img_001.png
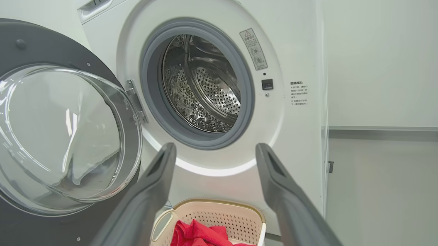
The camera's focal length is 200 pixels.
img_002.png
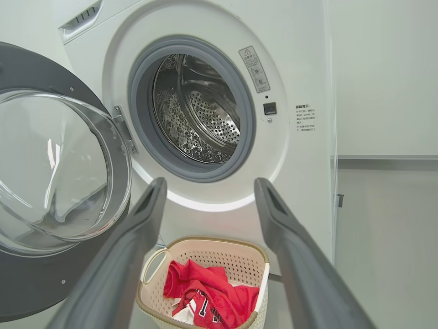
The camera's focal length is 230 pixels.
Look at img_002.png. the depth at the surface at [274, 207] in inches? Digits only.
3.8
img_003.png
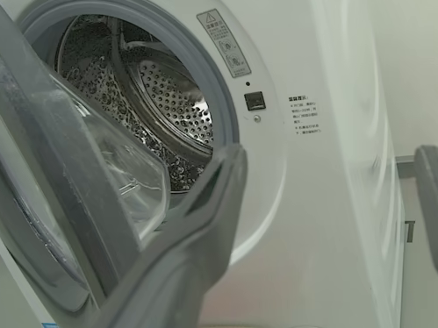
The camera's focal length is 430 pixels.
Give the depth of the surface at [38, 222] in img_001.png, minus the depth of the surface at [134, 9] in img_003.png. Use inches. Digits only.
-7.9
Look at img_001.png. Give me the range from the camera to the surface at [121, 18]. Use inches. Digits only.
19.8
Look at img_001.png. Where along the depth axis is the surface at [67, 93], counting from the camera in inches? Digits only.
14.9
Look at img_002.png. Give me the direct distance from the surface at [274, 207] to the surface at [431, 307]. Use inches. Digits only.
25.1
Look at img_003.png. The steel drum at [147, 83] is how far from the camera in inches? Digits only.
37.1
